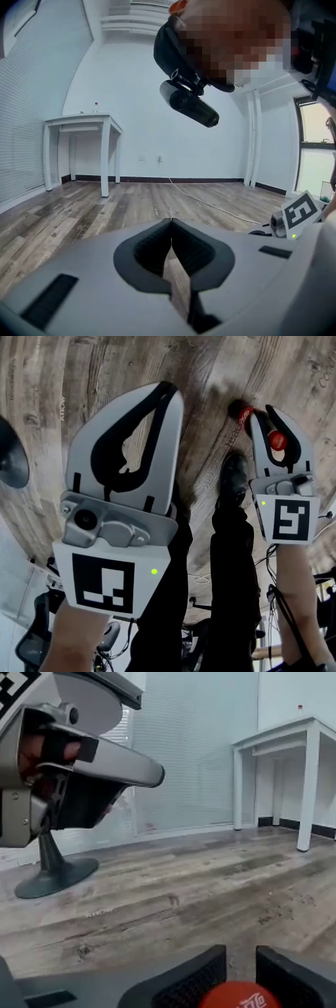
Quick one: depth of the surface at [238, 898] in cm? about 48 cm
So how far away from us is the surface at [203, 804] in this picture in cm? about 143 cm
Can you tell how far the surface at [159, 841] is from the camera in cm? about 127 cm
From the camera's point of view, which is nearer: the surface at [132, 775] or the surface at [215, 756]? the surface at [132, 775]
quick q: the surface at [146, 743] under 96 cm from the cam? no
